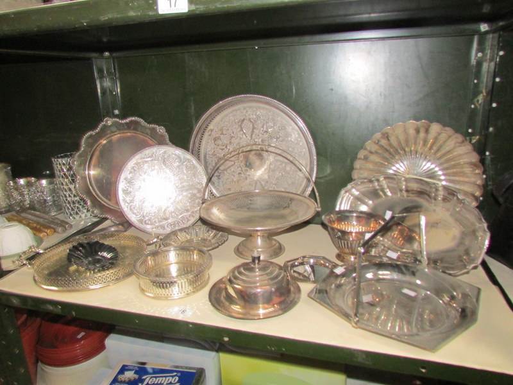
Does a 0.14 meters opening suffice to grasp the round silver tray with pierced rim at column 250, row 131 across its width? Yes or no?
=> no
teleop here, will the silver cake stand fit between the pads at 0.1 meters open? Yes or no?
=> no
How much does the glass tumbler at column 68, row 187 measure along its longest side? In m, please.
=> 0.158 meters
